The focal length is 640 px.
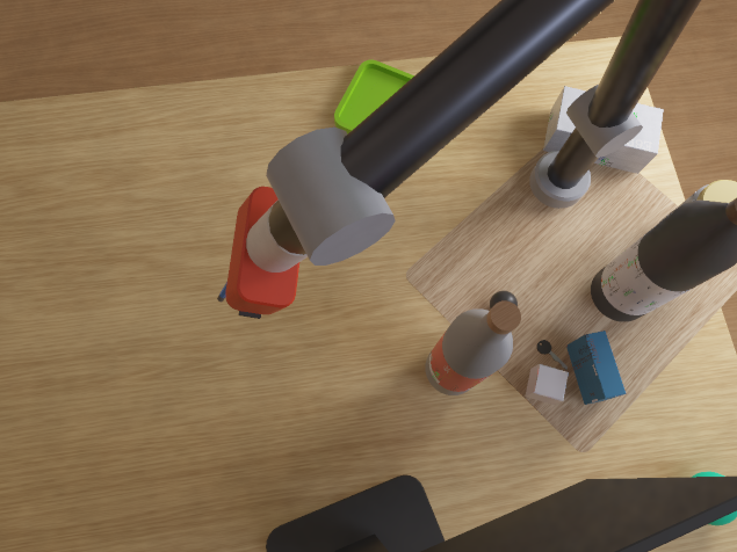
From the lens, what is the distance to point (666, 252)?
29.29 inches

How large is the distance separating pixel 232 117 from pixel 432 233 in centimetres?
37.1

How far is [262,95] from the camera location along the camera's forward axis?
3.392 feet

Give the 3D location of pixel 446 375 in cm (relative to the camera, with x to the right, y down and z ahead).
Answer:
(9.7, 12.4, 79.9)

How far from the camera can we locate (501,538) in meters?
0.60

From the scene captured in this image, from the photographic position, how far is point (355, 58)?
1966mm

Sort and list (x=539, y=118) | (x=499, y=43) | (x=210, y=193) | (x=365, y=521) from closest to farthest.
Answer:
(x=499, y=43) < (x=365, y=521) < (x=210, y=193) < (x=539, y=118)

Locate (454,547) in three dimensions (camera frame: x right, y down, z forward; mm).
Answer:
(88, 278, 654)

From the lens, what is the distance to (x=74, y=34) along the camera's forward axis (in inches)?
76.53

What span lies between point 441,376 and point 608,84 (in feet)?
1.31

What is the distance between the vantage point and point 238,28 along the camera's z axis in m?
1.98

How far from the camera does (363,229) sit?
0.42 meters

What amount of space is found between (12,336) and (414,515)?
0.61 meters

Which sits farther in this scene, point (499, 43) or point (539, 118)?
point (539, 118)

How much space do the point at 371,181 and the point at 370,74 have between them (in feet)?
2.26

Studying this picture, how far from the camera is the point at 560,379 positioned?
0.87 meters

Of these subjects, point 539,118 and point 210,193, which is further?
point 539,118
